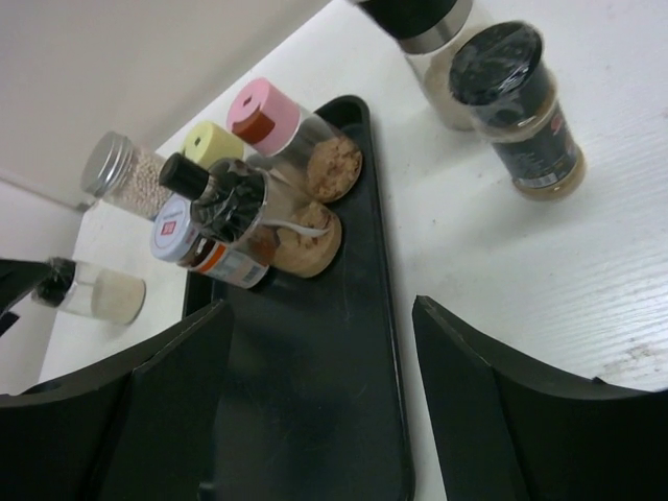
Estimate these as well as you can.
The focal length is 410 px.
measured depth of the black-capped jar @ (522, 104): 17.8 cm.
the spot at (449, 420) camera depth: 10.4 cm.
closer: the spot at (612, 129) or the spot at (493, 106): The spot at (493, 106).
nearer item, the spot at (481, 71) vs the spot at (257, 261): The spot at (481, 71).
